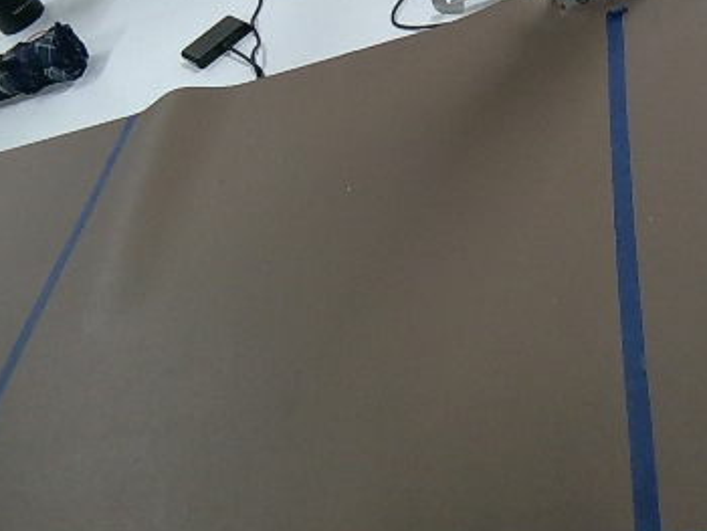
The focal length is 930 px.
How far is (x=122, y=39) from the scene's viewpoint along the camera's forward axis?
1069mm

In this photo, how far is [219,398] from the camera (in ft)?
1.62

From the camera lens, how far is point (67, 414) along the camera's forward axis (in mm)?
537

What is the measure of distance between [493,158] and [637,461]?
0.20 metres

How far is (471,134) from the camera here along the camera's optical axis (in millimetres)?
537

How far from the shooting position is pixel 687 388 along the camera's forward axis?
378 mm

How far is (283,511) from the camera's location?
0.43 metres

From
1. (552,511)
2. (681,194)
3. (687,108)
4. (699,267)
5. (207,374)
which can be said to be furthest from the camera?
(207,374)

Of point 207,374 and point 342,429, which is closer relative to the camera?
point 342,429

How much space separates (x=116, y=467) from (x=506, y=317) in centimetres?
21.7

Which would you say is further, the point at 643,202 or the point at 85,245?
the point at 85,245

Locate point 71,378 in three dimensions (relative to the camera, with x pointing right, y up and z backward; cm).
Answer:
(-16.4, -6.6, -55.6)

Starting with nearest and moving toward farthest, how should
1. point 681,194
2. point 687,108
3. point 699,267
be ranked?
point 699,267, point 681,194, point 687,108

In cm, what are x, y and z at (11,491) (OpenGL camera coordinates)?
(-18.4, -12.2, -51.9)

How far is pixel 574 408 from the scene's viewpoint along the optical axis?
1.299 feet

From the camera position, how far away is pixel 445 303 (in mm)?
464

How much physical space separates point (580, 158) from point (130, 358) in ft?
0.91

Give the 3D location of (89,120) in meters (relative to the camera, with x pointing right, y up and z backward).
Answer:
(-0.272, 0.151, -0.974)

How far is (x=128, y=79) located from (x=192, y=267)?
49.0cm

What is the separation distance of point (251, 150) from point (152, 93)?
14.51 inches

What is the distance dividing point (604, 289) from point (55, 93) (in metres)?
0.79

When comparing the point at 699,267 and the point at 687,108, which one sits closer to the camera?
the point at 699,267

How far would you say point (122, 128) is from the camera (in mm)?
716
